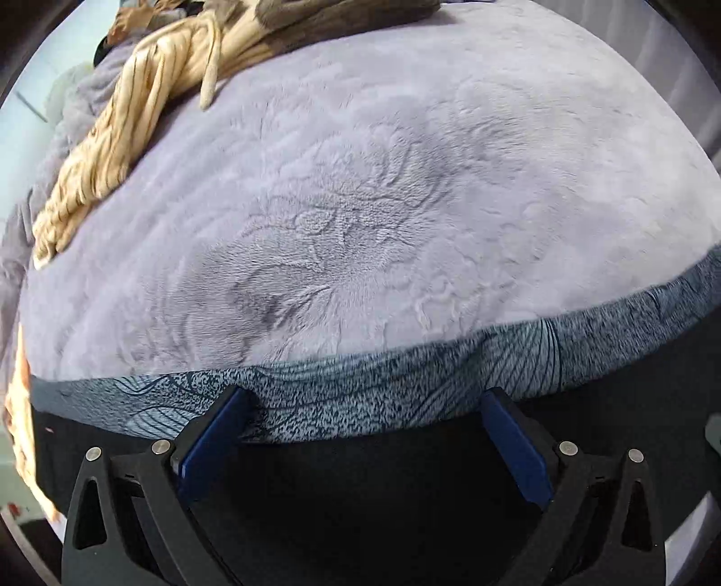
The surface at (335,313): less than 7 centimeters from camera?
No

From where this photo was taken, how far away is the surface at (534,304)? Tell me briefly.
The surface at (534,304) appears at a camera distance of 11.0 centimeters.

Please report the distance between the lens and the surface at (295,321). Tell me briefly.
In camera coordinates, the surface at (295,321) has a depth of 11.9 centimeters.

